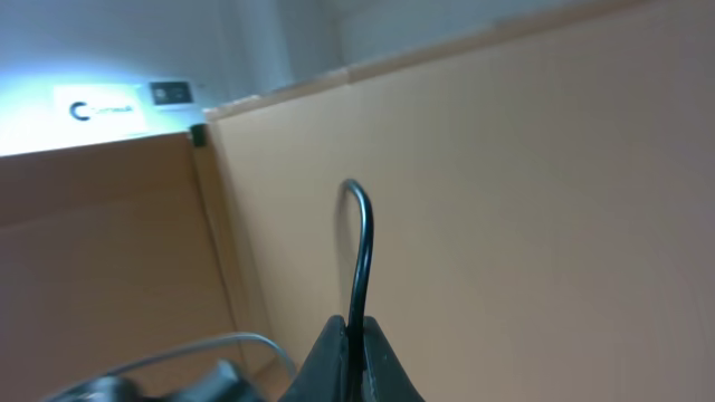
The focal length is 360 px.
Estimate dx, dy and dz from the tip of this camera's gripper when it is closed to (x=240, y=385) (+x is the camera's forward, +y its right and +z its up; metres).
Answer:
(0.222, -0.099, -0.129)

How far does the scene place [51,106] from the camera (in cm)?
214.9

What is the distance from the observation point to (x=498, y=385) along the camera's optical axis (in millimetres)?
666

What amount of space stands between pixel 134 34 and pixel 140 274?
2.351 metres

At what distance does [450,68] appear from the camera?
56.4 cm

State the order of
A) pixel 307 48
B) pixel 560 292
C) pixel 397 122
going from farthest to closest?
1. pixel 307 48
2. pixel 397 122
3. pixel 560 292

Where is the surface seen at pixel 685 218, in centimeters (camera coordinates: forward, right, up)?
(43.8, 40.4, -2.3)

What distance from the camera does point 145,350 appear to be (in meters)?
0.887

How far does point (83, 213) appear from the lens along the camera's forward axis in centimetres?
82.0

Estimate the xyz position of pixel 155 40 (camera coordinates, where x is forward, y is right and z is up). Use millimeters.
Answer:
(2630, -1450, 1165)

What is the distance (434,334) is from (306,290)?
14.00 inches

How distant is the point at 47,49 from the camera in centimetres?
214.5

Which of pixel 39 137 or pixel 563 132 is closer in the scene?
pixel 563 132

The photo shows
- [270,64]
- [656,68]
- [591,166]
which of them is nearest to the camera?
[656,68]

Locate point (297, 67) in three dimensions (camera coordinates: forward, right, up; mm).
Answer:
(2871, -446, 1050)

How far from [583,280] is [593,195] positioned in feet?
0.425

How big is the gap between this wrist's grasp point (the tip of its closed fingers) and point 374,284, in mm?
706

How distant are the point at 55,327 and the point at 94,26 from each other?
235.8cm

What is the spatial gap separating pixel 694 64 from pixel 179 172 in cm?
104.0

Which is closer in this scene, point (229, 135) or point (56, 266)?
point (56, 266)

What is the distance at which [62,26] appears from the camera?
220.6 centimetres

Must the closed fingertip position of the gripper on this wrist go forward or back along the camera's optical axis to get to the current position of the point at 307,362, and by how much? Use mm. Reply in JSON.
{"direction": "back", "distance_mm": 27}

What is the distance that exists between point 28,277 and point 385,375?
0.971m

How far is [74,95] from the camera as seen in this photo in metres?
2.306

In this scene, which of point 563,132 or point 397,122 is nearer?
point 563,132

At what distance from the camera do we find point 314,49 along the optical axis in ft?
9.017

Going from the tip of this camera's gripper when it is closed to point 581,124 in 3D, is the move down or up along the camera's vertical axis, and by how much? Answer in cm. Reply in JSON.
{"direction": "up", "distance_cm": 13.5}
